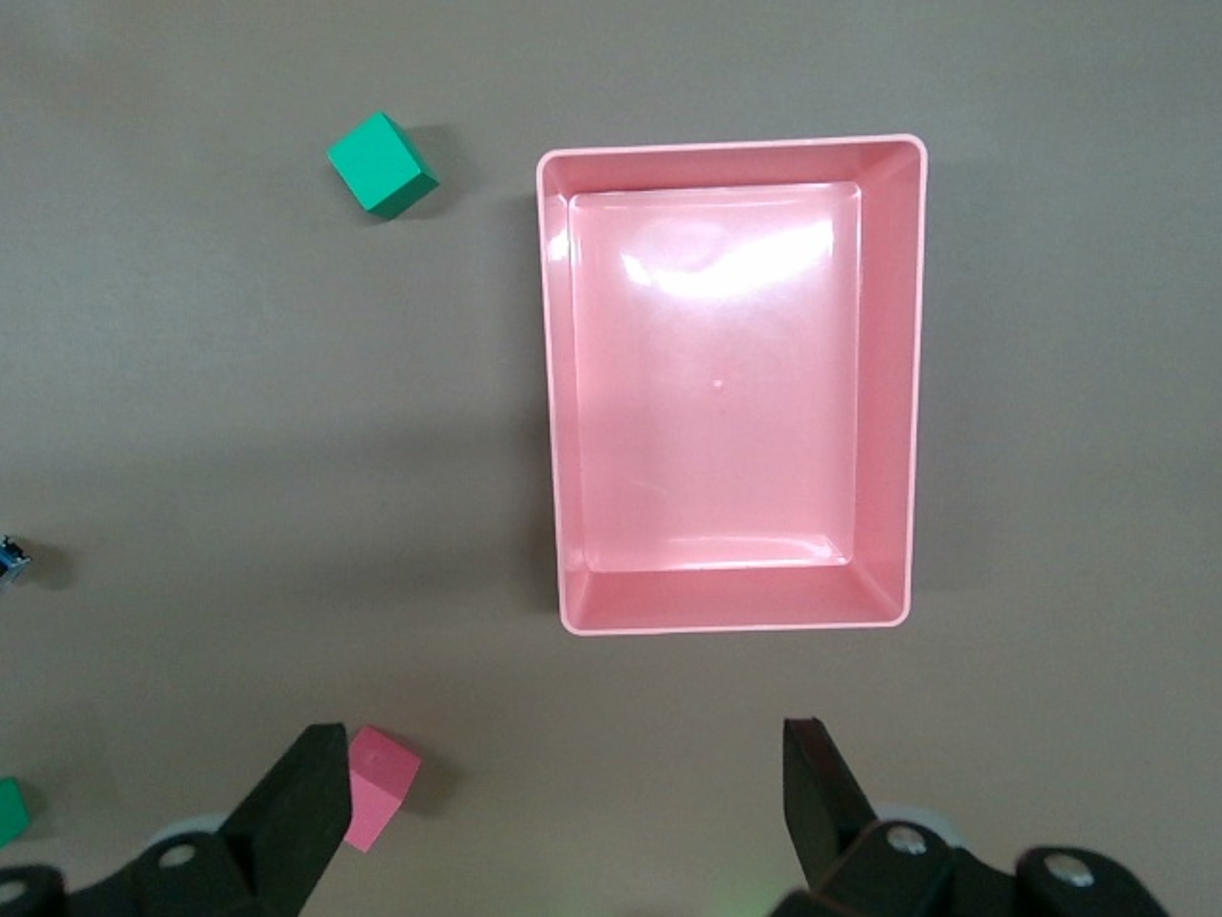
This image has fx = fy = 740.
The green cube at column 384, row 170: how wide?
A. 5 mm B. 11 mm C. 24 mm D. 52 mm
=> D
